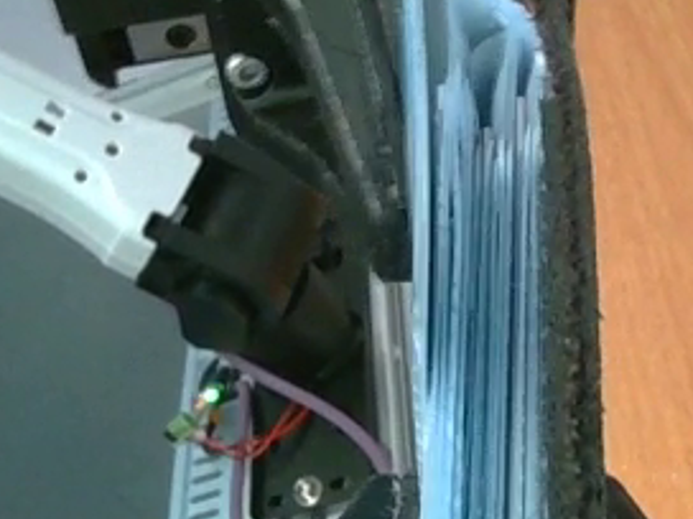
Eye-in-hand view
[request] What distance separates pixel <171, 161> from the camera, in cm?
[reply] 47.1 cm
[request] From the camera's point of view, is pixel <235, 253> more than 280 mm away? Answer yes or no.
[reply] Yes
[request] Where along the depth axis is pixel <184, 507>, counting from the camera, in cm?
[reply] 56.7 cm
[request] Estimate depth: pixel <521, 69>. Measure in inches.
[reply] 3.2 in
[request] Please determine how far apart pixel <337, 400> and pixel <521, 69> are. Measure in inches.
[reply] 18.7 in
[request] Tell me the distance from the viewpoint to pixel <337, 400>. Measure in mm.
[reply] 548 mm
